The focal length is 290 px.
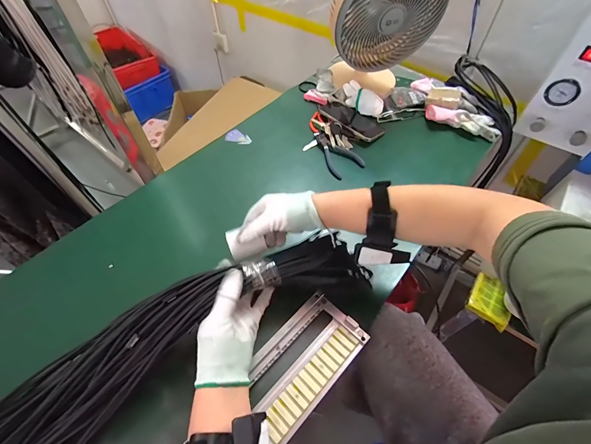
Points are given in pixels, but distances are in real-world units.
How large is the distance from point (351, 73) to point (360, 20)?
0.175 meters

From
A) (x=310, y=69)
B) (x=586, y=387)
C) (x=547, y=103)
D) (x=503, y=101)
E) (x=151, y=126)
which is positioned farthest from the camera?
(x=151, y=126)

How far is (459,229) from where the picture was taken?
0.331 metres

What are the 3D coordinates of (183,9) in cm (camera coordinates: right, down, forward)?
(-55.4, -105.2, 145.4)

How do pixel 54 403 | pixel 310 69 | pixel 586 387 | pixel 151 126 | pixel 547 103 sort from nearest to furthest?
pixel 586 387, pixel 54 403, pixel 547 103, pixel 310 69, pixel 151 126

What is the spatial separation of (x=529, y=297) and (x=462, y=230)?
0.324 ft

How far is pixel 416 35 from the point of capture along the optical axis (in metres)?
0.637

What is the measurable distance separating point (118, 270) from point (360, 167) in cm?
53.9

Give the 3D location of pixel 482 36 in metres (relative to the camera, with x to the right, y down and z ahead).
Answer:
(0.515, -0.509, 0.805)

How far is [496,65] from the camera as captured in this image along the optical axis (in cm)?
82.3

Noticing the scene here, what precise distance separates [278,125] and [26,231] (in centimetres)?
74.9

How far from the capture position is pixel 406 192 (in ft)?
1.156

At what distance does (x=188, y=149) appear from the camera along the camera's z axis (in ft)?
4.998

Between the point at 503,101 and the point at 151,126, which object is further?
the point at 151,126

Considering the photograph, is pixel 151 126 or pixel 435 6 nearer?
pixel 435 6

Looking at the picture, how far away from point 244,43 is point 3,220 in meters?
1.169

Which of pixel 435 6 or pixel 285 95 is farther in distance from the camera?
pixel 285 95

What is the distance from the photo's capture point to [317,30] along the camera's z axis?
1124 millimetres

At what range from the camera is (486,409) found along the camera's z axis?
15.90 inches

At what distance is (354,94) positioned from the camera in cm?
72.2

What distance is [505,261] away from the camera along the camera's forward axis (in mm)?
276

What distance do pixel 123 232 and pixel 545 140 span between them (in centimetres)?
95.7

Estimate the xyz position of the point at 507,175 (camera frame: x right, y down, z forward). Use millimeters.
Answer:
(723, -158, 999)
